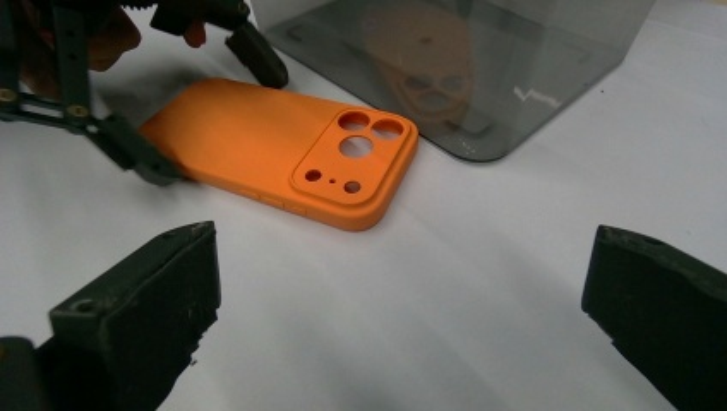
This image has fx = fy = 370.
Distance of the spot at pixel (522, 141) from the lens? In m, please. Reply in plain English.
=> The distance from the camera to the spot at pixel (522, 141) comes out to 0.195 m.
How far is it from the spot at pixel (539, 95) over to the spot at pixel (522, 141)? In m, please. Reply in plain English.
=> distance from the spot at pixel (539, 95) to the spot at pixel (522, 141) is roughly 0.027 m
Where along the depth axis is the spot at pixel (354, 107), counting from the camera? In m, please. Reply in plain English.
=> Looking through the camera, the spot at pixel (354, 107) is about 0.207 m away.
